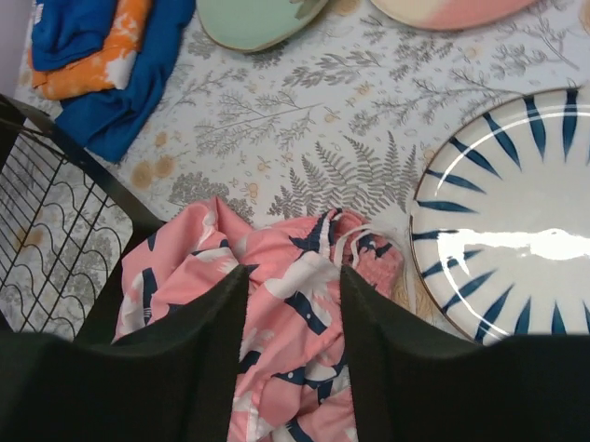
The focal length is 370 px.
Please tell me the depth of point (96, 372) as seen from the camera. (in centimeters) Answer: 4.1 cm.
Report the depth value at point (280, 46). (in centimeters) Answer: 40.7 cm.
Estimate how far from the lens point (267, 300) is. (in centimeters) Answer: 26.8 cm.
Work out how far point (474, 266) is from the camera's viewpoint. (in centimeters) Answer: 28.1 cm.
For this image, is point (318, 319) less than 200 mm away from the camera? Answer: No.
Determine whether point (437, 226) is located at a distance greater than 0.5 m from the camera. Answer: No.
